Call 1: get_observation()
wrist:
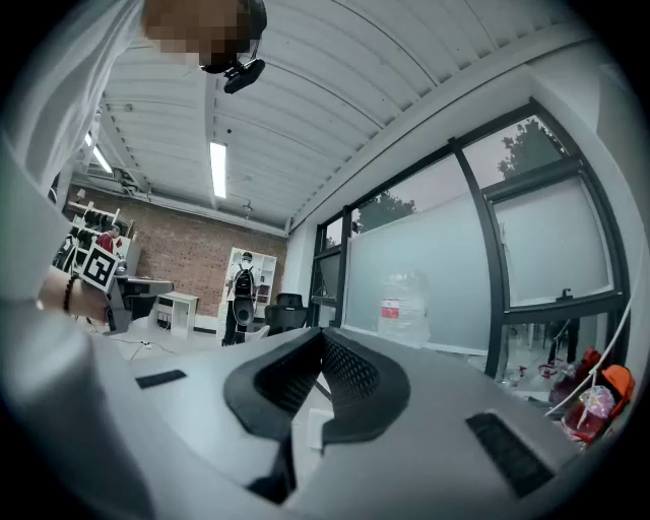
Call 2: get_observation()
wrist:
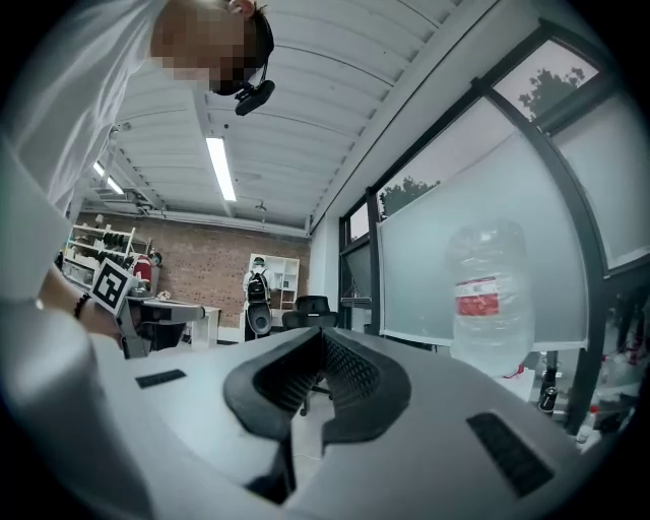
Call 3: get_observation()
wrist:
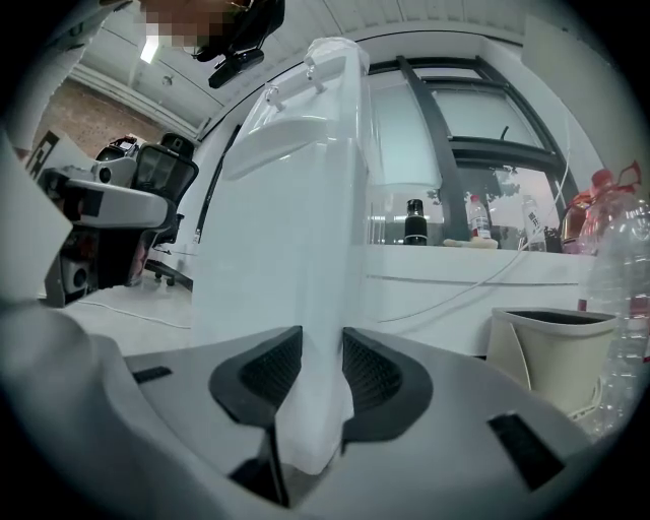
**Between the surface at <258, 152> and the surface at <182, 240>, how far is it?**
2.27 meters

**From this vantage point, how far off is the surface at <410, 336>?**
0.34 meters

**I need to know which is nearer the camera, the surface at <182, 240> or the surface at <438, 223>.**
the surface at <438, 223>

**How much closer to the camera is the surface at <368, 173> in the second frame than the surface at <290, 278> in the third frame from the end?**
1.37 meters

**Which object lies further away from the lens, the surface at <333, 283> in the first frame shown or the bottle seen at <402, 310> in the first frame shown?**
the surface at <333, 283> in the first frame shown

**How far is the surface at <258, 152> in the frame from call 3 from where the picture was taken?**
0.15 meters

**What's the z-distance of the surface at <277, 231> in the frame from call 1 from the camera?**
3.46 meters

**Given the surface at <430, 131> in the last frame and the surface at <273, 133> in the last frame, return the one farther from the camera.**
the surface at <430, 131> in the last frame

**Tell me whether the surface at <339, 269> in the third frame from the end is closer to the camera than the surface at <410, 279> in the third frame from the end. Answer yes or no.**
no

